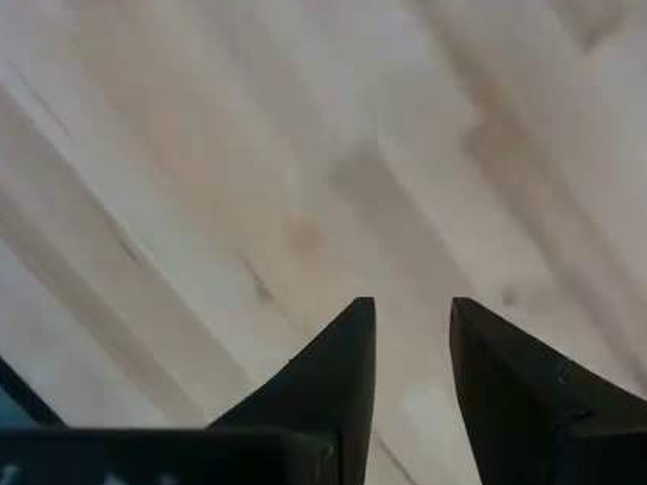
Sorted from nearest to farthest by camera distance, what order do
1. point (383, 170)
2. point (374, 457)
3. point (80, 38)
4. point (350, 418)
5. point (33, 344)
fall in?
point (350, 418), point (383, 170), point (80, 38), point (374, 457), point (33, 344)

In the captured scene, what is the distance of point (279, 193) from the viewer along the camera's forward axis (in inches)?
9.27

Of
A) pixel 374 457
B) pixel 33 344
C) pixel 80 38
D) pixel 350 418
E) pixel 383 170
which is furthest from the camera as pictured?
pixel 33 344

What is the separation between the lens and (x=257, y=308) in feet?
0.864

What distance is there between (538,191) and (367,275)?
0.085 meters

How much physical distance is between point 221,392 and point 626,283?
21.6cm

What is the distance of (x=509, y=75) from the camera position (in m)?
0.186

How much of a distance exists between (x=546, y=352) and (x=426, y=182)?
5.57 inches

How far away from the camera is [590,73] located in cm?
17.7

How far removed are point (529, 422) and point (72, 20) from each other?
251 mm

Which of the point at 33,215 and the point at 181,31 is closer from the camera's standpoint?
the point at 181,31

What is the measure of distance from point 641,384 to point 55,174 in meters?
0.302

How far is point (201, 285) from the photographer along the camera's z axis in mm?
269

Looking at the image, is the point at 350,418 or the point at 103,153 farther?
the point at 103,153

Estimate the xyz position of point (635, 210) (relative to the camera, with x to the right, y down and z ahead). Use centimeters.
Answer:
(12.4, -1.3, 18.9)

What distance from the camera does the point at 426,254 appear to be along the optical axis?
0.224 meters

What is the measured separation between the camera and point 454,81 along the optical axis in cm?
19.3

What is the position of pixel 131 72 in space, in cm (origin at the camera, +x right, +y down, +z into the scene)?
(-8.6, -7.7, 23.6)

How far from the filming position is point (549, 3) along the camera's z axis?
6.81 inches

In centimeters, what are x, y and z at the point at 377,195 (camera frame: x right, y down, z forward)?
(2.4, -2.1, 22.1)

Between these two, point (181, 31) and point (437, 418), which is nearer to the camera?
point (181, 31)

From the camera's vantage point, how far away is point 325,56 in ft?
0.674

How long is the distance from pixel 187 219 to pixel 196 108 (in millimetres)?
56
